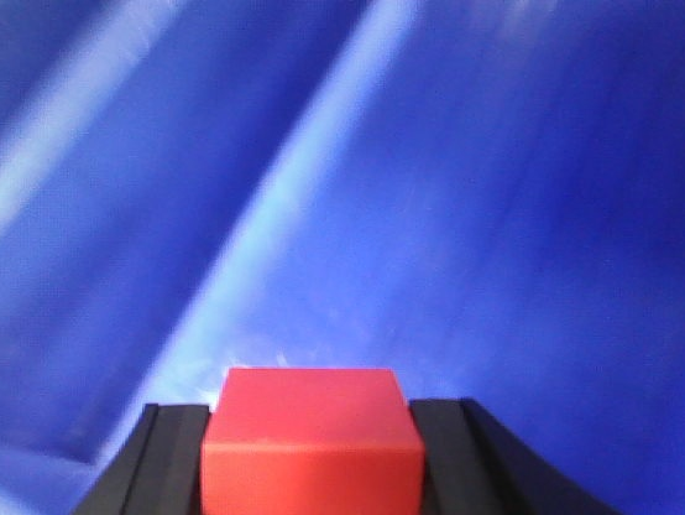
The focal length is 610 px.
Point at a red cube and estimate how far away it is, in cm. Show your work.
Pixel: (313, 452)
Opposite edges: (202, 481), (422, 481)
Apparent size = 422 - 202 = 220 px
Real size: about 3.4 cm
Depth = focal length * real size / apparent size = 610 * 3.4 / 220 = 9.4 cm
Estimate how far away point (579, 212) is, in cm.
38.9
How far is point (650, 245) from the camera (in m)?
0.378
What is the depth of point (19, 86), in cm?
38.3
